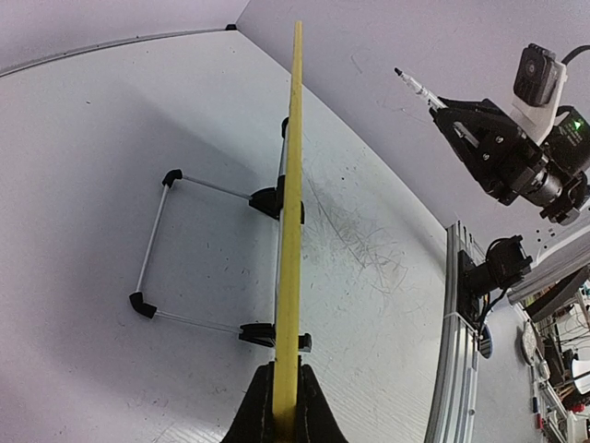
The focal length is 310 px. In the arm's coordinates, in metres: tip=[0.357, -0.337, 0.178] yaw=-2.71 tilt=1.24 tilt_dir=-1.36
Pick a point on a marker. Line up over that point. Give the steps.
Marker: pixel (435, 103)
Spot straight below the gripper: (167, 407)
Gap right in the image ≈ 0.110 m
Gap up in the image ≈ 0.206 m
Image right, in the arm's axes = (cos(yaw), sin(yaw)) = (cos(-2.71), sin(-2.71)) = (-0.908, -0.418)
Image up, in the arm's axes = (-sin(yaw), cos(yaw)) = (0.418, -0.908)
Move = gap right * image right + gap up * image up = 0.110 * (-0.908, -0.418) + 0.206 * (0.418, -0.908) = (-0.014, -0.233) m
Goal = tip + move = (0.357, -0.337) + (-0.014, -0.233) = (0.343, -0.570) m
Distance to move = sqrt((-0.014)^2 + (-0.233)^2) = 0.233 m
Lined up before moving (within 0.02 m)? 0.233 >= 0.02, so no
